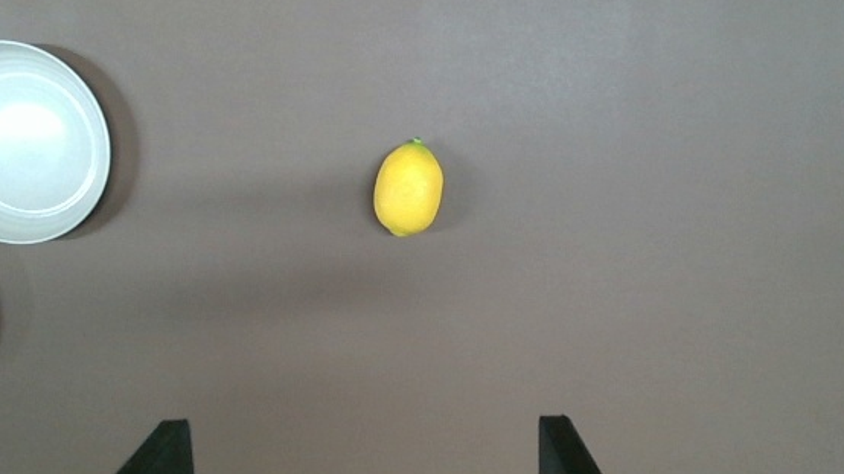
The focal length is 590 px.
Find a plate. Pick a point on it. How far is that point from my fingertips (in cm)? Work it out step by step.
Where the fingertips would meet: at (367, 426), depth ≈ 16.4 cm
Plate: at (11, 128), depth ≈ 58.8 cm
Forward = object depth - fingertip depth = 58.8 - 16.4 = 42.4 cm
Right of the fingertips ≈ -38.6 cm
Down from the fingertips ≈ -14.3 cm
Straight-line distance = sqrt(forward^2 + right^2 + down^2) = sqrt(42.4^2 + (-38.6)^2 + (-14.3)^2) = 59.1 cm
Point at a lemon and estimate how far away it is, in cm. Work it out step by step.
Pixel: (410, 174)
Opposite edges: (408, 142), (408, 235)
Apparent span = 235 - 142 = 93 px
True span ≈ 8.5 cm
Distance = focal length * true span / apparent span = 590 * 8.5 / 93 = 53.9 cm
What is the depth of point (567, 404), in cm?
61.9
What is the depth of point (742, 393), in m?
0.608
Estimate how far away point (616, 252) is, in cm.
58.9
